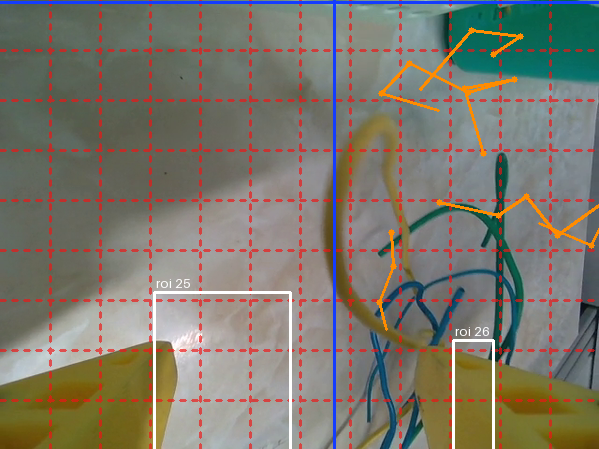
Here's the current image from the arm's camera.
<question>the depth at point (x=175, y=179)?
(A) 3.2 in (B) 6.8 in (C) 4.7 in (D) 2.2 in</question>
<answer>(C) 4.7 in</answer>
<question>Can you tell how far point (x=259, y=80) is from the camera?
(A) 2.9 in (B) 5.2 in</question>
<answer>(B) 5.2 in</answer>
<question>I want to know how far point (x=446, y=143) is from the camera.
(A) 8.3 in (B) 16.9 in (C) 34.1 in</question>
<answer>(A) 8.3 in</answer>
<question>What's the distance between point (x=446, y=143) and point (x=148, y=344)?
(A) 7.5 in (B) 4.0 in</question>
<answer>(A) 7.5 in</answer>
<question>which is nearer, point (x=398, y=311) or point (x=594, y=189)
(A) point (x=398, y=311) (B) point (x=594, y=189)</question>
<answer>(A) point (x=398, y=311)</answer>
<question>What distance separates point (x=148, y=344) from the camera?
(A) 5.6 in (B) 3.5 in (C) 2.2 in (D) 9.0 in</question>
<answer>(B) 3.5 in</answer>
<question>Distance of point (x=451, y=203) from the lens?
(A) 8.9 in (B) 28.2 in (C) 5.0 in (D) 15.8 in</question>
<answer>(A) 8.9 in</answer>
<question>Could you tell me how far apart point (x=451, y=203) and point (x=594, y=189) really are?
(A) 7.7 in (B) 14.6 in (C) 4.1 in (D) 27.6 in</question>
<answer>(B) 14.6 in</answer>
